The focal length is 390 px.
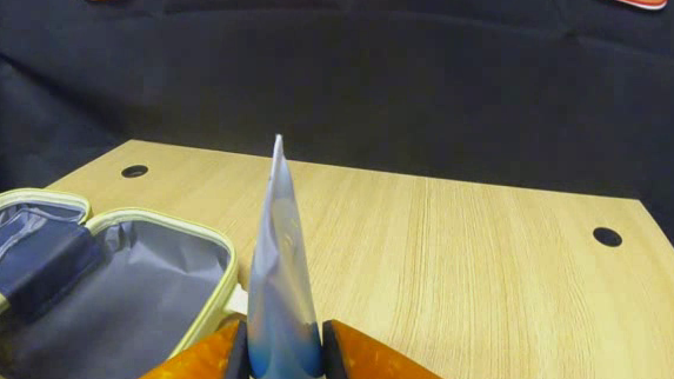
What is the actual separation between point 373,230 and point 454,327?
0.203 m

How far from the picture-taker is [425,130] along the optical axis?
58.9 cm

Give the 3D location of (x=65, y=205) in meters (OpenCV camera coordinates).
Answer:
(-0.376, 0.033, 0.433)

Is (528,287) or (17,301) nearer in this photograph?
(17,301)

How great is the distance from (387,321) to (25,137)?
39.04 inches

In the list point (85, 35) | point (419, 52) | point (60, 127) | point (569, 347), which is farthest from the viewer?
point (60, 127)

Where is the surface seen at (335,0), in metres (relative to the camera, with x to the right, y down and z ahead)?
(0.007, -0.300, 0.476)

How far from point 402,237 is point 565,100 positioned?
1.109 ft

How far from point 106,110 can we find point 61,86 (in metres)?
0.164

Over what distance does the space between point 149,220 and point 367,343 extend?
37.2 centimetres

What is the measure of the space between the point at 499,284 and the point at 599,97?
349 mm

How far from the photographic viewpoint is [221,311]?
1.064 ft

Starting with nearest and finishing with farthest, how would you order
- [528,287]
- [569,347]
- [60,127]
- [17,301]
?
1. [17,301]
2. [569,347]
3. [528,287]
4. [60,127]

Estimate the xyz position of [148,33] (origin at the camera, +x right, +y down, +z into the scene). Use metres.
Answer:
(-0.336, -0.322, 0.575)

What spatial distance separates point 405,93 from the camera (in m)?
0.553

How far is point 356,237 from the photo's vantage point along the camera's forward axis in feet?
1.670

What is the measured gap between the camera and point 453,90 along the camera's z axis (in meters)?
0.529

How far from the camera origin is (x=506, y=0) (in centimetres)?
41.5

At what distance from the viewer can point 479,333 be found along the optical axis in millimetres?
354

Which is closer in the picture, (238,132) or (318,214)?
(318,214)

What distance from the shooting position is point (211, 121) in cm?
68.1

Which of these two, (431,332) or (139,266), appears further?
(139,266)

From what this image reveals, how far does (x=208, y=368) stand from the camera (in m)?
0.106
